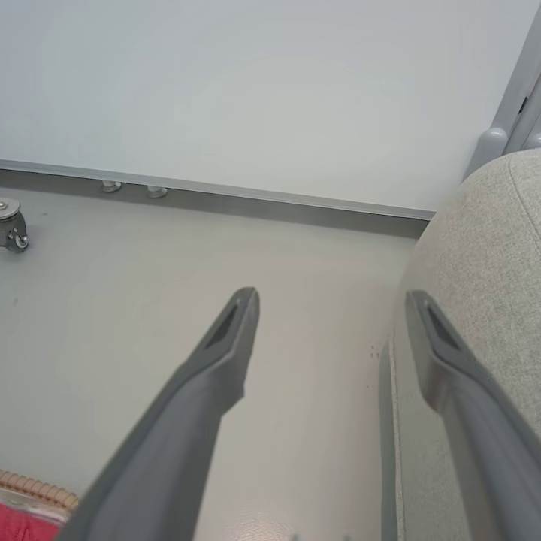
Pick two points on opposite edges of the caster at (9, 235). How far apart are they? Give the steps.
Real size: about 6.2 cm
Edges: (6, 249), (14, 214)
Size in pixels = sqrt((14 - 6)^2 + (249 - 214)^2) = 36 px
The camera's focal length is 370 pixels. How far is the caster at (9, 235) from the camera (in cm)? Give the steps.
Depth = focal length * real size / size in pixels = 370 * 6.2 / 36 = 63.7 cm
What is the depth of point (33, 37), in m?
0.53
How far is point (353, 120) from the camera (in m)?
0.57
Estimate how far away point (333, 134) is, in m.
0.59
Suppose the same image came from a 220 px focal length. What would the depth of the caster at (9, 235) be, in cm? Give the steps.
Depth = focal length * real size / size in pixels = 220 * 6.2 / 36 = 37.9 cm
